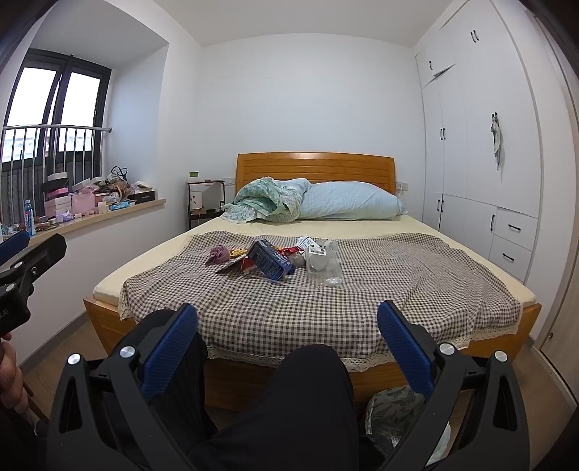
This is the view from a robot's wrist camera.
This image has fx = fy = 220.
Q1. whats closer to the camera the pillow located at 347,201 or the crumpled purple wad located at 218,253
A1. crumpled purple wad

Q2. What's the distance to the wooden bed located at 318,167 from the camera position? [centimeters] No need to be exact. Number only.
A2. 226

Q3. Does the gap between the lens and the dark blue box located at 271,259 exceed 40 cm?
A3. yes

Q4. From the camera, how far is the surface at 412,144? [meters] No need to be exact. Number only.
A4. 2.13

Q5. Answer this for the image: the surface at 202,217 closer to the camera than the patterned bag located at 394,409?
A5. no

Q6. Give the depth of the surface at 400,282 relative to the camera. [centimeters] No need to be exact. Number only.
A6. 68

